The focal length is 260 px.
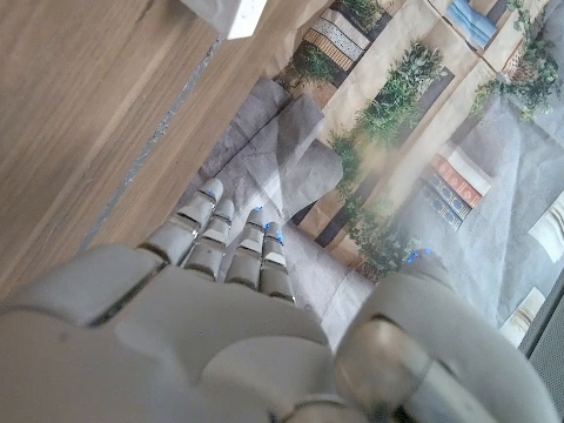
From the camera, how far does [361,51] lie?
599mm

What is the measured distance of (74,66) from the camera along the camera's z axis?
150 mm

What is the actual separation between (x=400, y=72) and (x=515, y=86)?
266mm

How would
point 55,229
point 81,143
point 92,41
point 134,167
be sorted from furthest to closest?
1. point 134,167
2. point 55,229
3. point 81,143
4. point 92,41

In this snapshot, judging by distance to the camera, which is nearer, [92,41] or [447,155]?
[92,41]

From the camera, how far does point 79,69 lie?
15.4cm

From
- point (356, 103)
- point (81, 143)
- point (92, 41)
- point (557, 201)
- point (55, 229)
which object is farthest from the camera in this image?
point (557, 201)

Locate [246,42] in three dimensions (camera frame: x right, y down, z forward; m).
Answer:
(-0.054, -0.225, 0.386)

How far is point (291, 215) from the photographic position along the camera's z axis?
0.596 metres

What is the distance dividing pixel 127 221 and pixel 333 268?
43.2 centimetres

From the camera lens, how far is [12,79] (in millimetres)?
122

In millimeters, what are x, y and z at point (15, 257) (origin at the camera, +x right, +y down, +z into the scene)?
(-208, 33, 189)

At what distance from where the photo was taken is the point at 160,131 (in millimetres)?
292

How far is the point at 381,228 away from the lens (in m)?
0.581

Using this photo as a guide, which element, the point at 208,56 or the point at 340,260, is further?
the point at 340,260

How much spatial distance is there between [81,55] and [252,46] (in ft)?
1.053

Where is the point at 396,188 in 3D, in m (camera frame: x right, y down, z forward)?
(0.247, -0.045, 0.595)

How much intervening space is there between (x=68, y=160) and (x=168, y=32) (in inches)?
4.83

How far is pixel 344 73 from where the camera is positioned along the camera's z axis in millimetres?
587

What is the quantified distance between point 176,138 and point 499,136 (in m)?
0.695

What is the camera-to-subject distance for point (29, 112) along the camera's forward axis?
0.455ft

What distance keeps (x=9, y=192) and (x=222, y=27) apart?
0.174 meters

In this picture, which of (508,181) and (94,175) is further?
(508,181)
